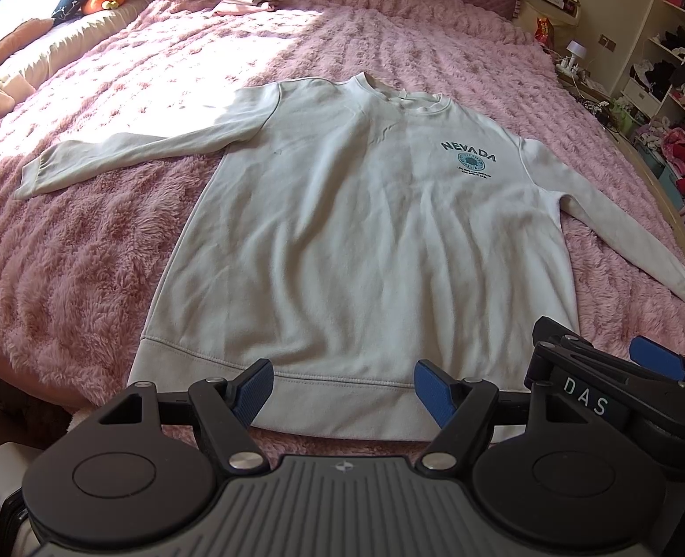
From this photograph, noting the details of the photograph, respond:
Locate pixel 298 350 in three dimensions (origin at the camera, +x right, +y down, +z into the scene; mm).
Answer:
(-40, 64, 289)

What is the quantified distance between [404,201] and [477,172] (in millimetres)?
165

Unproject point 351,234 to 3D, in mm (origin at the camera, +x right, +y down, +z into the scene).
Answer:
(10, -49, 366)

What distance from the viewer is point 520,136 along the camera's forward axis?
584 millimetres

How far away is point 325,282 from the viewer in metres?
0.332

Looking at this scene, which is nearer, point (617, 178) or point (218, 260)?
point (218, 260)

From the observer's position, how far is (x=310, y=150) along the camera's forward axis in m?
0.433

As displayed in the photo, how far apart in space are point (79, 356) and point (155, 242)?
0.153 meters

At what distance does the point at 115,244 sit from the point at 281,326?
22.4cm

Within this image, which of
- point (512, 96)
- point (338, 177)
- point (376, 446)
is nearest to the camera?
point (376, 446)

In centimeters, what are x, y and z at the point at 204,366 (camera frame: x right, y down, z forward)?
(-12.3, 7.7, 26.9)

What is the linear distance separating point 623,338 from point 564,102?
943mm

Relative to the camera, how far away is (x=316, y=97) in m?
0.538

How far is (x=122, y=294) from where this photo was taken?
0.944ft

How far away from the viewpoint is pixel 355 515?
0.047m

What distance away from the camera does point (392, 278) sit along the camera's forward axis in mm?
338

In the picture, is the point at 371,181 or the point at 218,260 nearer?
the point at 218,260

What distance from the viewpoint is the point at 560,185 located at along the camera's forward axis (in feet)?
1.606

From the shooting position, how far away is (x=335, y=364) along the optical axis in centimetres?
28.7

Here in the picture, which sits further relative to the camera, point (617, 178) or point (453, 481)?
point (617, 178)

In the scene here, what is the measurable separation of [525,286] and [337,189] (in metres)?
0.262

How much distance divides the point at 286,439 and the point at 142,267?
233mm

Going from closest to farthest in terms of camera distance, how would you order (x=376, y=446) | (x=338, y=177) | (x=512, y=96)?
(x=376, y=446)
(x=338, y=177)
(x=512, y=96)
